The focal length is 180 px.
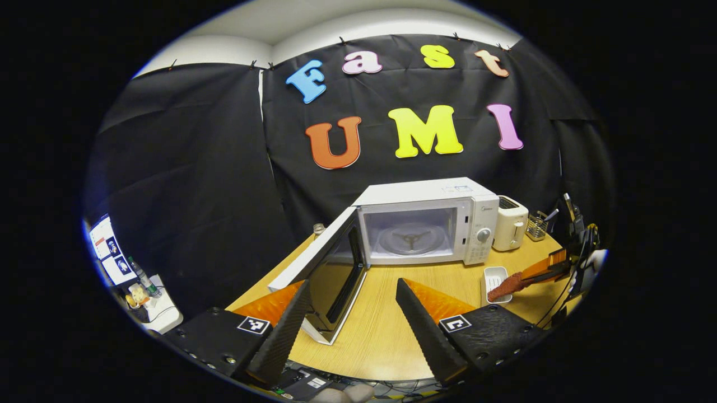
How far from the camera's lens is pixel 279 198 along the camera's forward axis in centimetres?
95.2

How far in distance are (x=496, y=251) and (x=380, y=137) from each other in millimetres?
735

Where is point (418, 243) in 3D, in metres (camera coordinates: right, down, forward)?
(0.195, 0.143, 0.530)

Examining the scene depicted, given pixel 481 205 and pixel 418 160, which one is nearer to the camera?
pixel 481 205

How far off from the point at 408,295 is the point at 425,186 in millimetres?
482

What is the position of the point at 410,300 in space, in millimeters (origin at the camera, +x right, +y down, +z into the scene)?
(39, 80, 108)

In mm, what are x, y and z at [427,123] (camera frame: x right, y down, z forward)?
(340, -441, 733)

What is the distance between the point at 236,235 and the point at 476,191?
101.6 cm

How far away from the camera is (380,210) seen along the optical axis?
0.44 m

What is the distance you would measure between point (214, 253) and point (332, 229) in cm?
75.1

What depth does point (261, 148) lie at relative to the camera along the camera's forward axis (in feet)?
2.73

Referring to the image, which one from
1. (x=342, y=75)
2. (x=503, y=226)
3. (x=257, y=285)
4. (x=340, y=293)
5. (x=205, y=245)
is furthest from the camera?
(x=342, y=75)

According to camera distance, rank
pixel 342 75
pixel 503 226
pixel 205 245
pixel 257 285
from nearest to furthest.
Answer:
pixel 503 226
pixel 257 285
pixel 205 245
pixel 342 75

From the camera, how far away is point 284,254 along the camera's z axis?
0.97 metres

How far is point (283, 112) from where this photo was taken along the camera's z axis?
32.22 inches

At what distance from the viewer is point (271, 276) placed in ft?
1.67

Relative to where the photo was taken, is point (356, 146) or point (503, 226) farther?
point (356, 146)

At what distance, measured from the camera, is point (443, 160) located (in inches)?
29.98

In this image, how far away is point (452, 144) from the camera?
0.73 m

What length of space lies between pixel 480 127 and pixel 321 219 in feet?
3.32

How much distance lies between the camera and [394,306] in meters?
0.34

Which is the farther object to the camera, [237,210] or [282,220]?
[282,220]

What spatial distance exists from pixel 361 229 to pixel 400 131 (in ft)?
1.95
